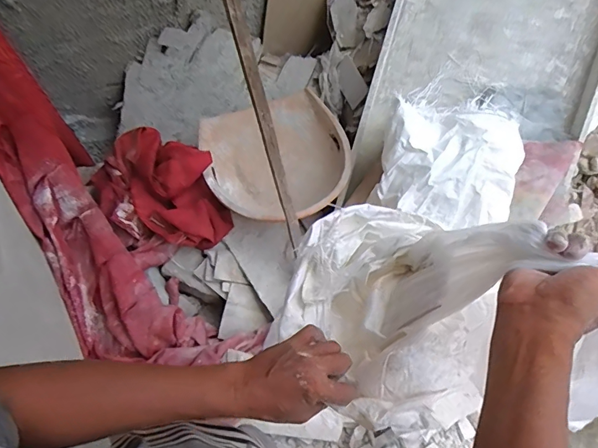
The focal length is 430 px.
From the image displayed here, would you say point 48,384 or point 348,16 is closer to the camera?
point 48,384

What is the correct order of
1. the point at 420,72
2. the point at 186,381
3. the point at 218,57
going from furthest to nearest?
the point at 218,57
the point at 420,72
the point at 186,381

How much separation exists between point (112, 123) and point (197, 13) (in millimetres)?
496

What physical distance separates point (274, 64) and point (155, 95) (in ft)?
1.38

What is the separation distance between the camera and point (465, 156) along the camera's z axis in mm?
1052

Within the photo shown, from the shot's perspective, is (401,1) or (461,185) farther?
(401,1)

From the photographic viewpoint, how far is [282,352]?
0.48 meters

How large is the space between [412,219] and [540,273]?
0.888 feet

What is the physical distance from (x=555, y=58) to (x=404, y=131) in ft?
1.92

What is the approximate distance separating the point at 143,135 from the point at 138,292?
45.4cm

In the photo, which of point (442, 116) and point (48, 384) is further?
point (442, 116)

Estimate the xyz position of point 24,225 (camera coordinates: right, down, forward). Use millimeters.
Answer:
(-670, 4, 1105)

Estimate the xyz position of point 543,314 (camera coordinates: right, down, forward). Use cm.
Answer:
(19.1, 7.1, 32.7)

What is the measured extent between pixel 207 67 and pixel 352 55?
479 mm

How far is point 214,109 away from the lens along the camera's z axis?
59.07 inches

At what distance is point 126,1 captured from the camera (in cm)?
128.6

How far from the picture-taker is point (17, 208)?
109.5cm

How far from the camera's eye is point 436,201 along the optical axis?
1.09 m

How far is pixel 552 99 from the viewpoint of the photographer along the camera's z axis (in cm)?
127.3

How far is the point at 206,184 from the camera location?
123.3 centimetres

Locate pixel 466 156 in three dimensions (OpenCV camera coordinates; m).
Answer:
(0.415, -0.166, 1.053)

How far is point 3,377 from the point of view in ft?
1.29

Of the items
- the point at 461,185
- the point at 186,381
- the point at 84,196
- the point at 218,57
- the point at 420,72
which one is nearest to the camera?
the point at 186,381
